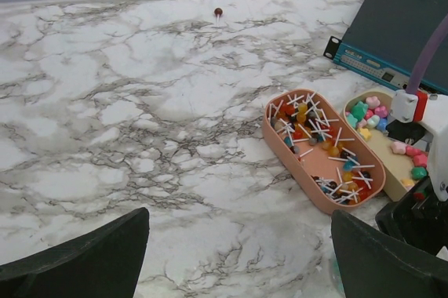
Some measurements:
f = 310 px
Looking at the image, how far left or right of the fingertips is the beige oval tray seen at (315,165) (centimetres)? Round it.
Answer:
9 cm to the right to line up with the beige oval tray seen at (315,165).
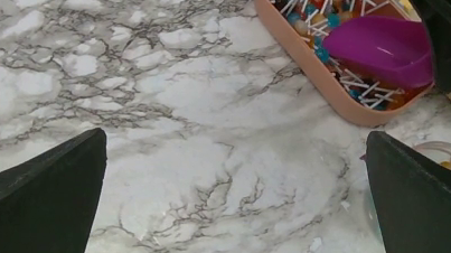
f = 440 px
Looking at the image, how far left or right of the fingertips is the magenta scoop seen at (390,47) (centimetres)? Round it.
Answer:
12 cm to the right to line up with the magenta scoop seen at (390,47).
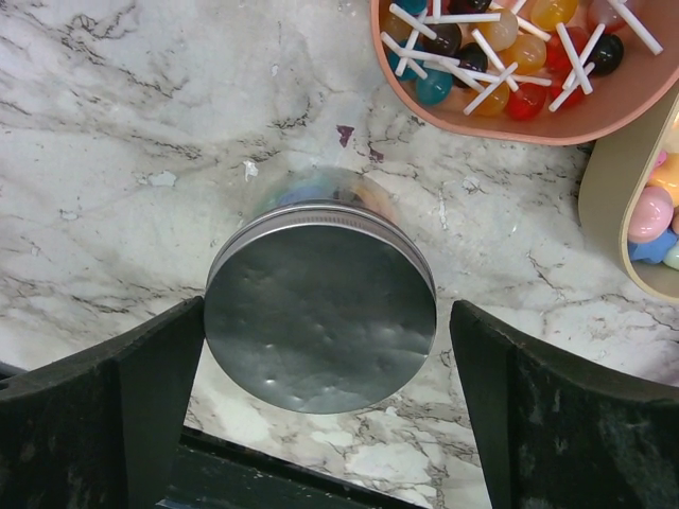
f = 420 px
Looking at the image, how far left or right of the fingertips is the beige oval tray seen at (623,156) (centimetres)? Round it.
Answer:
11 cm to the right to line up with the beige oval tray seen at (623,156).
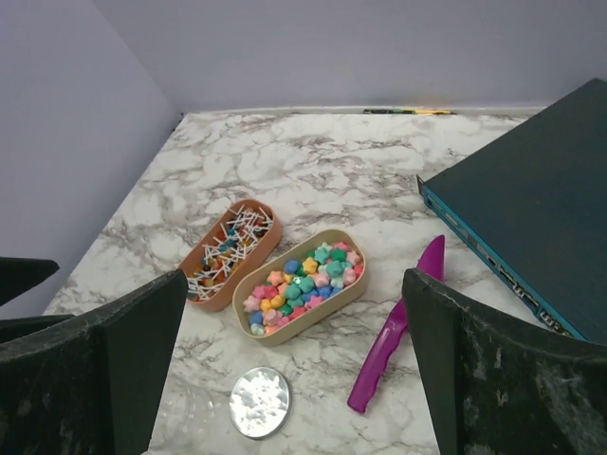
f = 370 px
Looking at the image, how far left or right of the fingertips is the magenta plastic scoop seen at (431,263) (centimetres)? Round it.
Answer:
15 cm to the right to line up with the magenta plastic scoop seen at (431,263).
